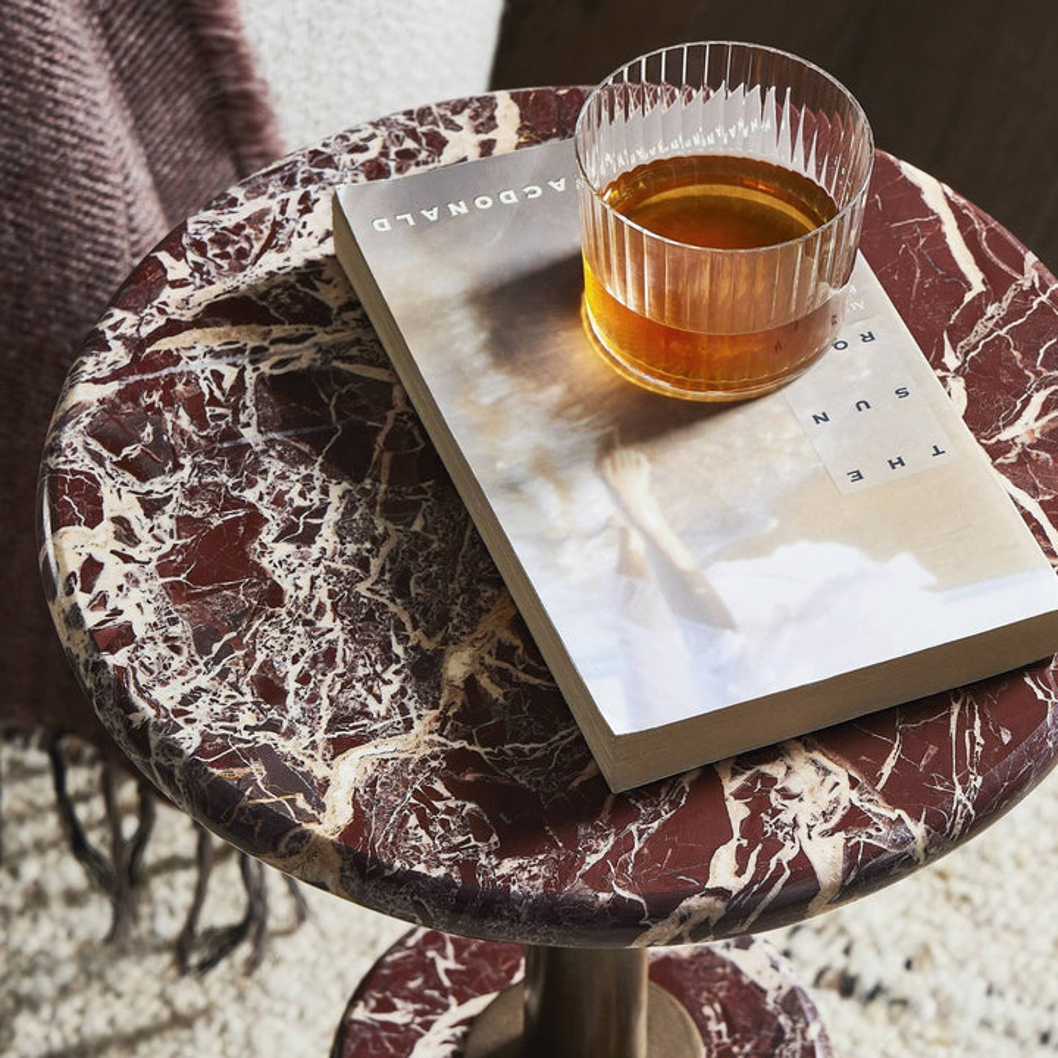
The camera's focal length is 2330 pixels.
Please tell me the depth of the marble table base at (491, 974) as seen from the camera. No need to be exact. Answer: 0.94 m
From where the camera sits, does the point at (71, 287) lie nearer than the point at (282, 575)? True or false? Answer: False
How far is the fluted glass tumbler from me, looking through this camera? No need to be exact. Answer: 0.69 m
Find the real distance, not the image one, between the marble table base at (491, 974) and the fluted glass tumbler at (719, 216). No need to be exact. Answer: 0.38 m
